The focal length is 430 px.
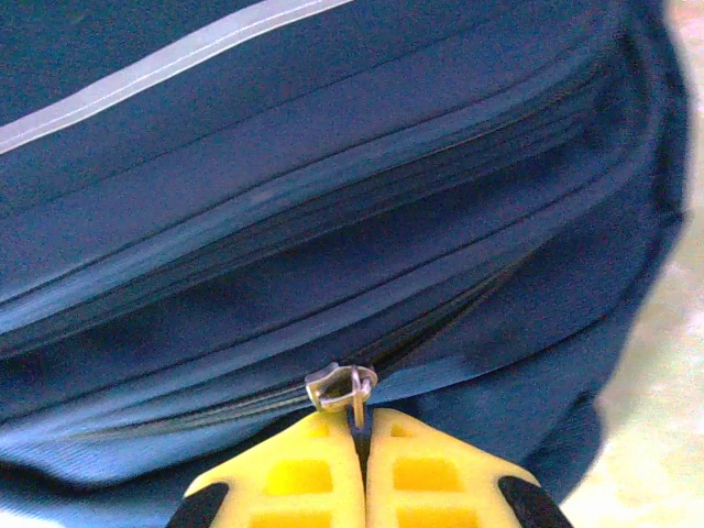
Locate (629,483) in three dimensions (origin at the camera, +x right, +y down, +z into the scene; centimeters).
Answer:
(10.3, 8.2, 15.9)

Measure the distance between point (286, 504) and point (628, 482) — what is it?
0.158 m

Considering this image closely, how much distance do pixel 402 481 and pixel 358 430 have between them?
0.013m

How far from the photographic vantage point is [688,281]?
0.176 meters

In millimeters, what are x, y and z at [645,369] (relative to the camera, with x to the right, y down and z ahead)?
(116, 42, 169)

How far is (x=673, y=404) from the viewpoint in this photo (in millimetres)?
164

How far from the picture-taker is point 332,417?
0.281 feet

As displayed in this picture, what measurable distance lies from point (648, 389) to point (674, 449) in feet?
0.073

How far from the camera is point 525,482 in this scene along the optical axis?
0.203 feet

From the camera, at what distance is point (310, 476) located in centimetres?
7.0

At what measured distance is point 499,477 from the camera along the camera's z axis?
2.48 inches

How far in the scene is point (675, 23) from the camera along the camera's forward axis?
8.23 inches

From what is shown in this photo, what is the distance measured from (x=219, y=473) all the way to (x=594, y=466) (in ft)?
0.512

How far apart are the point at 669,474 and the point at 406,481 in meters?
0.147

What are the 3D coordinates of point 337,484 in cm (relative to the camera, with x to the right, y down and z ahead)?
(-0.3, 3.3, 6.4)

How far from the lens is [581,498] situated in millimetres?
160

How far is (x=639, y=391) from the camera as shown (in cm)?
16.8
